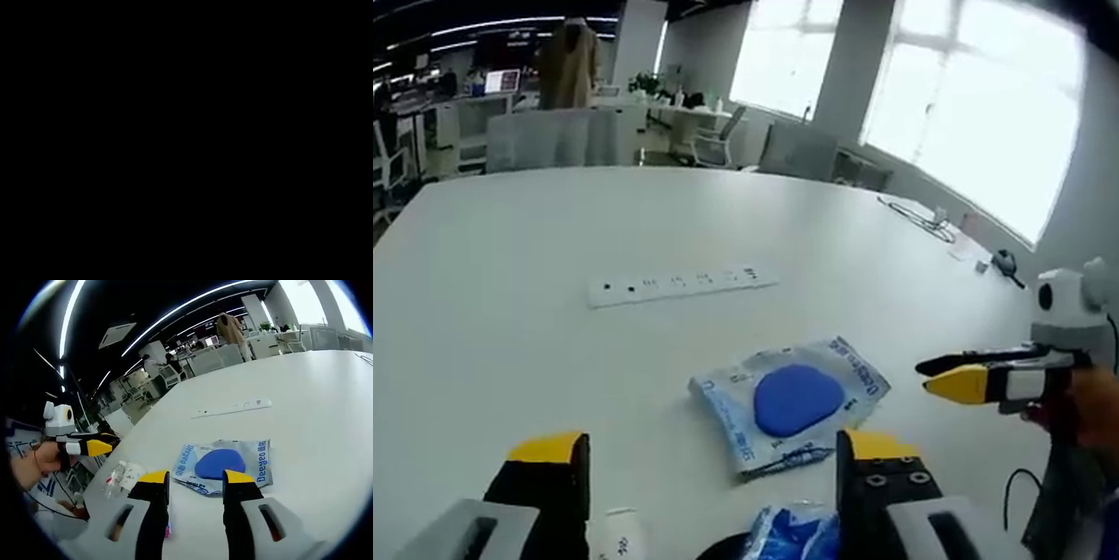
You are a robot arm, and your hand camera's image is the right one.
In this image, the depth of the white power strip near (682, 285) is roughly 45cm.
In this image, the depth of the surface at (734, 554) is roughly 17cm.
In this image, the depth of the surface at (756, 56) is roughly 352cm.
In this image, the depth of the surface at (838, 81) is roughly 259cm.
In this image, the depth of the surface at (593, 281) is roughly 41cm.
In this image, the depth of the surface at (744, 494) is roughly 23cm.
